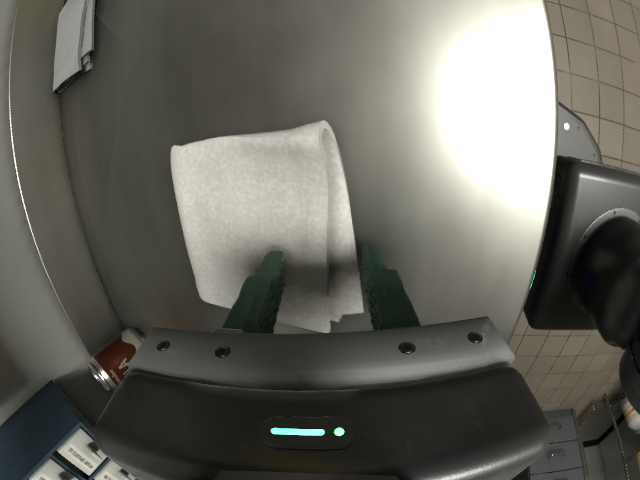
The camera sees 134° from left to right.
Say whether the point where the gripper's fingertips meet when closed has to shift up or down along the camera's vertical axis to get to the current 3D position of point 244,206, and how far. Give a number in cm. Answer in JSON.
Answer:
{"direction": "up", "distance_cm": 3.7}

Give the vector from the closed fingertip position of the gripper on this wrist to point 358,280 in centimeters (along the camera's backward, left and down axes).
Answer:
(-1.4, -2.4, 1.3)

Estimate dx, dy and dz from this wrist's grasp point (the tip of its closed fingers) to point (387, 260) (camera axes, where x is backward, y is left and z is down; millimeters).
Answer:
(-15, -43, 0)

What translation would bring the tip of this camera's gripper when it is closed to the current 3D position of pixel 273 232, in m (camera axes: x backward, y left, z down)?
(-0.014, 0.032, -0.019)

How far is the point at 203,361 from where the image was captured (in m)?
0.07

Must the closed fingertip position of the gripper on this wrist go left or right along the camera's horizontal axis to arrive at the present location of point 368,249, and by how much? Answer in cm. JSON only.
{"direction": "right", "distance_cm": 2.6}

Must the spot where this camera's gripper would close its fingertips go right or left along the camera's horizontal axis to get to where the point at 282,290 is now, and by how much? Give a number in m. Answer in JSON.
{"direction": "left", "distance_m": 0.023}

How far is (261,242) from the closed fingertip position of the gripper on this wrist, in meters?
0.05

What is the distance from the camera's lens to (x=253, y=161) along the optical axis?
0.518 ft

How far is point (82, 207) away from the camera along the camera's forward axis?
0.33 metres

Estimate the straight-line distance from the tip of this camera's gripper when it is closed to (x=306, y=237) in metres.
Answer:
0.02

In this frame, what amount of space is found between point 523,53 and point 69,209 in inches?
22.93

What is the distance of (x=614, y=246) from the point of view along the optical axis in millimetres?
181

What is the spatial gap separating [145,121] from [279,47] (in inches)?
6.09

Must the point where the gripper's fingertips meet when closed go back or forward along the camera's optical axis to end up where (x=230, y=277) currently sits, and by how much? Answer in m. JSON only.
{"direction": "forward", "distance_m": 0.047}

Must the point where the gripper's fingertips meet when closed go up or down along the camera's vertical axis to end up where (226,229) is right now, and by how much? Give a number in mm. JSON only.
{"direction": "up", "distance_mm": 22}

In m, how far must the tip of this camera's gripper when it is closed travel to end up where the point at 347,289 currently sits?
0.03

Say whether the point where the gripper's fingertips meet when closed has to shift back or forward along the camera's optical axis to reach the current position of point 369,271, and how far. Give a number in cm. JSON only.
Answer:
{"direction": "back", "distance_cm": 3.2}

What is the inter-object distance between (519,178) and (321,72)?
134 millimetres

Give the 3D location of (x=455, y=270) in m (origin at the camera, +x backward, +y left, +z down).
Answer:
(-0.163, -0.089, 0.020)
